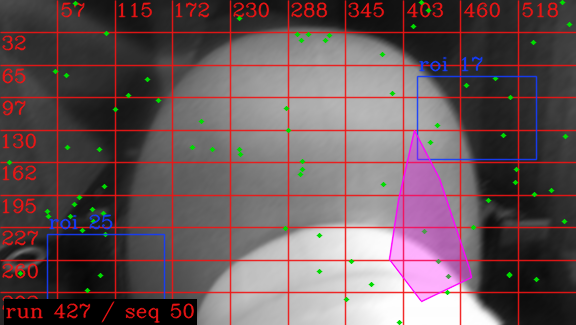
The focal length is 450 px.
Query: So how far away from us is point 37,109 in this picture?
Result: 3.4 inches
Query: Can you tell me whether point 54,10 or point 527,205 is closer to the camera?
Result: Point 527,205
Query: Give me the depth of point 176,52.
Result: 8.1 inches
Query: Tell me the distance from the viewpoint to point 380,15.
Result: 5.8 inches
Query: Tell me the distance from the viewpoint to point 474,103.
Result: 3.8 inches
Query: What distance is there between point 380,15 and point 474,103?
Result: 2.5 inches
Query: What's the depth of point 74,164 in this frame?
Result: 3.6 inches
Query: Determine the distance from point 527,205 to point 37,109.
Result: 3.6 inches
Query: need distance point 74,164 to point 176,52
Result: 5.1 inches
